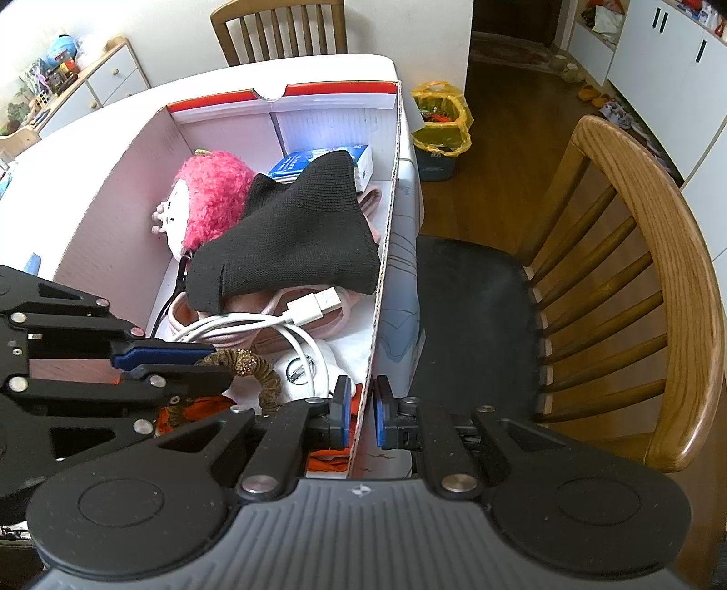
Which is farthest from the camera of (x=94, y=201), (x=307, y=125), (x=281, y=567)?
(x=307, y=125)

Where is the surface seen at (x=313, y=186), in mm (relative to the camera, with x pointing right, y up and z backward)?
(-32, 75, -192)

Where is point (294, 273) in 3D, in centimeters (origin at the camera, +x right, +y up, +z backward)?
(-4.0, 2.1, -18.3)

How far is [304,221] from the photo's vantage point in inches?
7.52

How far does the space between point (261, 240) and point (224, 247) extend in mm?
25

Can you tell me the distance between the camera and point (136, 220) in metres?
0.214

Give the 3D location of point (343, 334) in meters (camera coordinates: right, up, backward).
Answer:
(-0.016, -0.016, -0.225)

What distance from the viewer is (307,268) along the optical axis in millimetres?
184

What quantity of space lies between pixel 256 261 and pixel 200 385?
75mm

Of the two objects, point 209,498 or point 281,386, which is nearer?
point 209,498

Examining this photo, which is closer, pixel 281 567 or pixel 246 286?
pixel 281 567

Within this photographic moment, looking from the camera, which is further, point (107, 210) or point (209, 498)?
point (107, 210)

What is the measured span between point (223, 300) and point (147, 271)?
11.2 centimetres

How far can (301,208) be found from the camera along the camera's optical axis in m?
0.191

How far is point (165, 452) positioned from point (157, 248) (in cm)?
23.9

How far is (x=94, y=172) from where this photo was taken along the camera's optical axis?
41.8cm

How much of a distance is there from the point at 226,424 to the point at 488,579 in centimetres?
7.1

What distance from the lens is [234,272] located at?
0.180 metres

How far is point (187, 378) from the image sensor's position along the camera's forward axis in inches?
5.64

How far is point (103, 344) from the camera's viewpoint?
125mm

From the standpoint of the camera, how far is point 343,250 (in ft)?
0.619

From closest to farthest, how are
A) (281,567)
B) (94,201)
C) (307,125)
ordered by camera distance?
(281,567) < (94,201) < (307,125)

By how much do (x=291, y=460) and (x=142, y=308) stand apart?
0.780 feet
